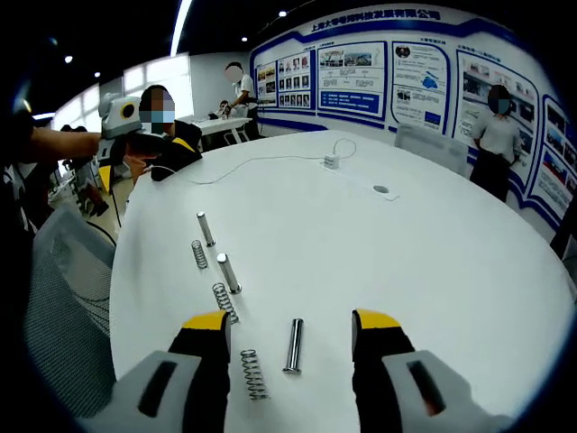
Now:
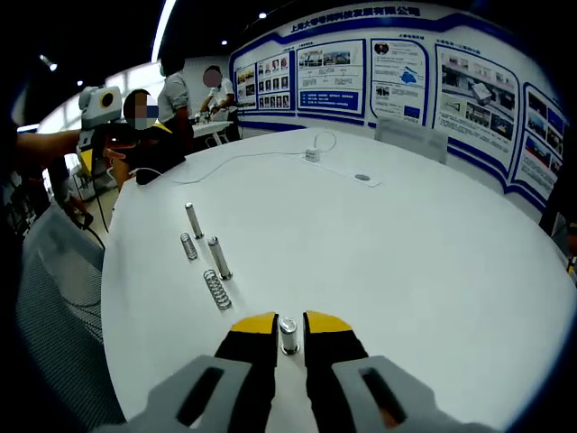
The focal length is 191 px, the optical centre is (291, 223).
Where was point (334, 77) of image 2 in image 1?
[355, 78]
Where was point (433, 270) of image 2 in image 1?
[442, 296]
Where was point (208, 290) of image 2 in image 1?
[216, 303]
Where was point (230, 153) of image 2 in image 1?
[247, 154]
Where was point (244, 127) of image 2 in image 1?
[264, 124]
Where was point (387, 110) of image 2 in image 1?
[407, 115]
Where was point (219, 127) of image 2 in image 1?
[238, 123]
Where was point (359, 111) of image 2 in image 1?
[379, 114]
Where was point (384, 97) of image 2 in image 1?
[405, 102]
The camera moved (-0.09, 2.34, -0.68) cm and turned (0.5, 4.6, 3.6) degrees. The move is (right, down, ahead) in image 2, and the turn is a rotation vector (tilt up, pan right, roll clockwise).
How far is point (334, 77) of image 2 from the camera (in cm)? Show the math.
Same point in image 1: (355, 78)
Lens distortion: too large to triangulate
Depth ~ 187.0 cm
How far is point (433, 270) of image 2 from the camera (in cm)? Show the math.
Same point in image 1: (442, 296)
Lens distortion: too large to triangulate
Depth ~ 20.5 cm
